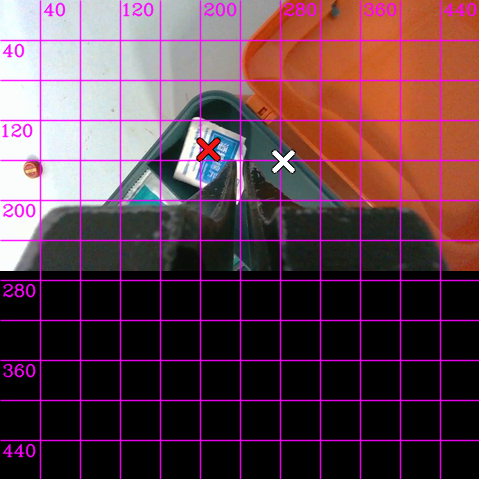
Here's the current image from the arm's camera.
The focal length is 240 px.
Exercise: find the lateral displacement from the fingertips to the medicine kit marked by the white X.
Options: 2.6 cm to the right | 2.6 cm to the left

2.6 cm to the right

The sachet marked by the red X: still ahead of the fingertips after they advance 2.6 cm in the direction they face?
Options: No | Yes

No

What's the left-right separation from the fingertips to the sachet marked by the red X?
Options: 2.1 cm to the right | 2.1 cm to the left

2.1 cm to the left

